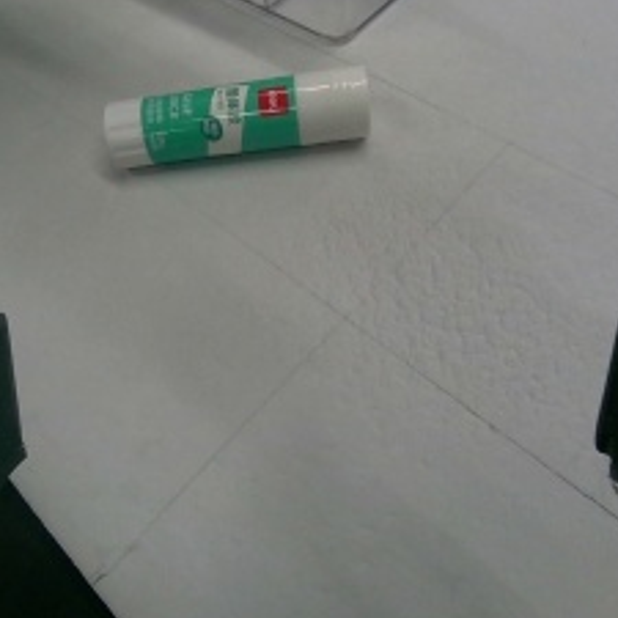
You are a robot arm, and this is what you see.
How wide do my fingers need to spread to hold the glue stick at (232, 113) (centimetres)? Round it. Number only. 2
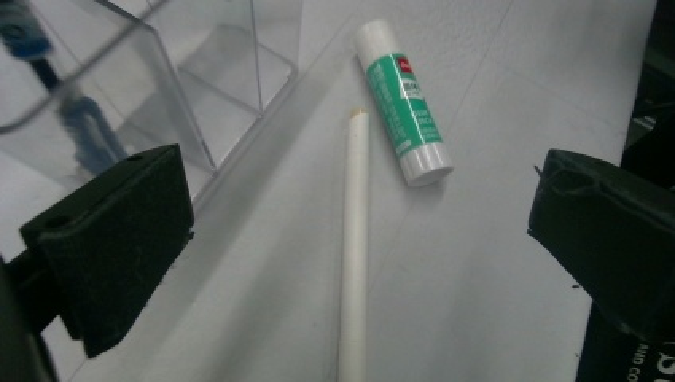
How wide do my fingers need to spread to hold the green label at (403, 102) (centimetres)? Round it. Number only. 2
